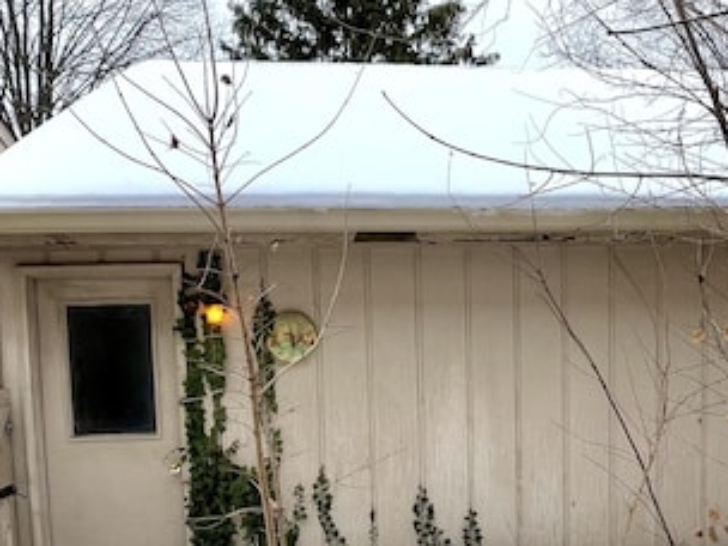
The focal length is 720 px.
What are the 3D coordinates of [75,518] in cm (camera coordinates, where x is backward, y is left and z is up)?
(-416, 158, -138)

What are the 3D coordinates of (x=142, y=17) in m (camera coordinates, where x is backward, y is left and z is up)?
(-14.69, 3.91, 4.56)

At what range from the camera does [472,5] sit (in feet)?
8.68

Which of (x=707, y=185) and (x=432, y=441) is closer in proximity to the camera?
(x=707, y=185)

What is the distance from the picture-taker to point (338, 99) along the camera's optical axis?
16.6 ft

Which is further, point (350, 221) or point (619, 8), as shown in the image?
point (350, 221)

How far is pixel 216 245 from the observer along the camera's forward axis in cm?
396

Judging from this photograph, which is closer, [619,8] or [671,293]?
[619,8]

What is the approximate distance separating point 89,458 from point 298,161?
6.61 feet

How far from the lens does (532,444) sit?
3979 millimetres

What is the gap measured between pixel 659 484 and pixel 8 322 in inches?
146

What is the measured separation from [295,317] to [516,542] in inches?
70.6

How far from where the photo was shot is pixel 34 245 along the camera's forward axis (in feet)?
13.6

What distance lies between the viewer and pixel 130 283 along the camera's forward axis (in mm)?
4233

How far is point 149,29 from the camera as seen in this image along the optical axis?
1455 centimetres

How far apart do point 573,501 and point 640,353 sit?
3.11 ft

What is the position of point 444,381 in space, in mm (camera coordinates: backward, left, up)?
(-4024, -463, -623)

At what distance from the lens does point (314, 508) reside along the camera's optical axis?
4003 mm

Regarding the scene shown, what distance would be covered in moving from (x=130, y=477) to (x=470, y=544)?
1.95 m

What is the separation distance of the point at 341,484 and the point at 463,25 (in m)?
2.50

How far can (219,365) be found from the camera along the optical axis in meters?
4.03
